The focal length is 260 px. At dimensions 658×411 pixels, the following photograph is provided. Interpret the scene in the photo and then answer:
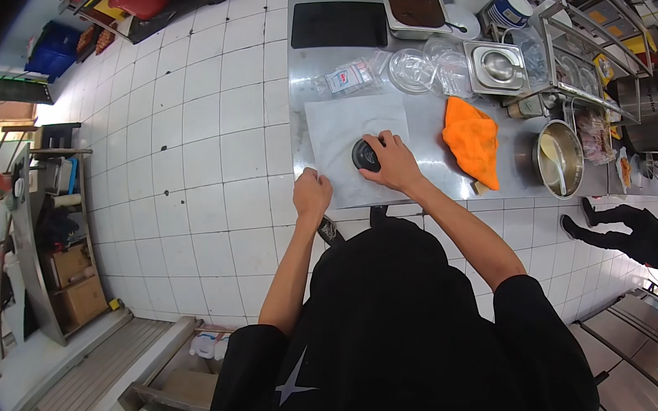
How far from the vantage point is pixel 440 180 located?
0.61 metres

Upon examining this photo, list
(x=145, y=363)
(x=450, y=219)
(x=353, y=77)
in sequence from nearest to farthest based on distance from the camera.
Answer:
(x=450, y=219)
(x=353, y=77)
(x=145, y=363)

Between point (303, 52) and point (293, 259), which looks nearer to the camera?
point (293, 259)

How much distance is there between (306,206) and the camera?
525mm

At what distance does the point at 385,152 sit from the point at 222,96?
4.557ft

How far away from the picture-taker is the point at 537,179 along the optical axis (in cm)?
60.9

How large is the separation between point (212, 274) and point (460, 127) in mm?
1651

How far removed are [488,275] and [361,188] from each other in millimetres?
355

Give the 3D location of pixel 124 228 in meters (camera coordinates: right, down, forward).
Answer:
(-1.715, 0.142, 1.625)

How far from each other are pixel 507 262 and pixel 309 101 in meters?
0.56

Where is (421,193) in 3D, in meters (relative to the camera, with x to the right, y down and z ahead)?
(0.185, -0.025, 0.492)

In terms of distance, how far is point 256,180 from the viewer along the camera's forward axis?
151.4cm

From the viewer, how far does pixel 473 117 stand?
563mm

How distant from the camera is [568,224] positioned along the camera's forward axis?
1375 mm

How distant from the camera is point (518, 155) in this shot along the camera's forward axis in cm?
60.6

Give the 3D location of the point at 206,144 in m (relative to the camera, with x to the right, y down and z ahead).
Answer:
(-0.810, -0.414, 1.522)

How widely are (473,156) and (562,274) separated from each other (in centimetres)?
195.5

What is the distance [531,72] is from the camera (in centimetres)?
47.5

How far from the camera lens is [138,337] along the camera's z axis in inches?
54.14

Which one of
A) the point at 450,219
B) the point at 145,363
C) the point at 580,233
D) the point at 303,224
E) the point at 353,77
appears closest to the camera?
the point at 450,219

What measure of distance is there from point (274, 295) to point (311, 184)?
245 mm

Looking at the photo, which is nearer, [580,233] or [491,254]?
[491,254]

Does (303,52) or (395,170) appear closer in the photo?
(395,170)
